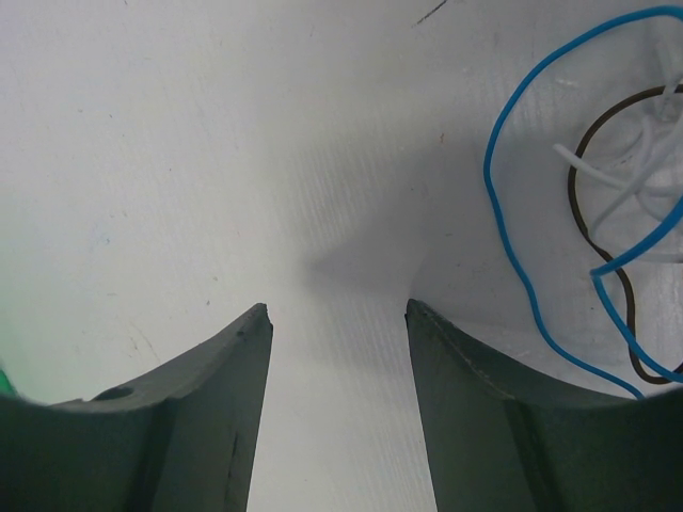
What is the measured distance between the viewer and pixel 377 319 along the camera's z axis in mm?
161

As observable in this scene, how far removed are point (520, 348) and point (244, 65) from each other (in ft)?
0.46

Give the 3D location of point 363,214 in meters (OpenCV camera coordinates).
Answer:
(0.007, -0.017, 0.149)

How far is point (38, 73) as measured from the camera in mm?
215

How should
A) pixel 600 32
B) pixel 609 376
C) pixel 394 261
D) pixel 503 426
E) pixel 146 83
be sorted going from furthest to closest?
pixel 146 83 → pixel 394 261 → pixel 609 376 → pixel 600 32 → pixel 503 426

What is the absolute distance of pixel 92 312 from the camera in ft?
0.89

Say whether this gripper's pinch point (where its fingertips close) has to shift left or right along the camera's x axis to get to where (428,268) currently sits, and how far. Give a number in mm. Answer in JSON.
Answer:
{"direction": "right", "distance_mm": 31}

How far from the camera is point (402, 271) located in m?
0.15

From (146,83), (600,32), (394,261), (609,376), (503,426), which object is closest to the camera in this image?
(503,426)

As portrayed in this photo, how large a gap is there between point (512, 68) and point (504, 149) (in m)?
0.02

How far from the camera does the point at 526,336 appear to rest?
0.13 metres

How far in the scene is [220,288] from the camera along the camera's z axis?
0.20 meters

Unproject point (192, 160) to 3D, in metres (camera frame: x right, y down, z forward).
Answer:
(-0.066, -0.044, 0.181)

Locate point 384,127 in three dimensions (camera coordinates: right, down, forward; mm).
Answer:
(14, -43, 134)

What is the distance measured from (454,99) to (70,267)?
25.8 cm

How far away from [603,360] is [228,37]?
167mm

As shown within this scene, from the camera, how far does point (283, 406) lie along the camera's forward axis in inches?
8.12

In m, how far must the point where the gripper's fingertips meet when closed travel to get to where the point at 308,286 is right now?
0.03

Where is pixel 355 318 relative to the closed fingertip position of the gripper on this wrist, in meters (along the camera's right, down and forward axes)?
(0.007, 0.005, 0.016)

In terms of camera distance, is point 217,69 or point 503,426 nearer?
point 503,426

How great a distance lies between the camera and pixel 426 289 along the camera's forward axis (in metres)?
0.15

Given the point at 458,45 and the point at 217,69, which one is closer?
the point at 458,45

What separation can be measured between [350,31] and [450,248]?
76 millimetres

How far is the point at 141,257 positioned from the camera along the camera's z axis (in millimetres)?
223

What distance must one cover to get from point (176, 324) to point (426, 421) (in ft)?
0.52

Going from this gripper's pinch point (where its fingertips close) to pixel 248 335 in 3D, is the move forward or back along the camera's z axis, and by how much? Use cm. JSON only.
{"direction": "back", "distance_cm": 3.7}

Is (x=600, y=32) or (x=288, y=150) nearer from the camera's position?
(x=600, y=32)
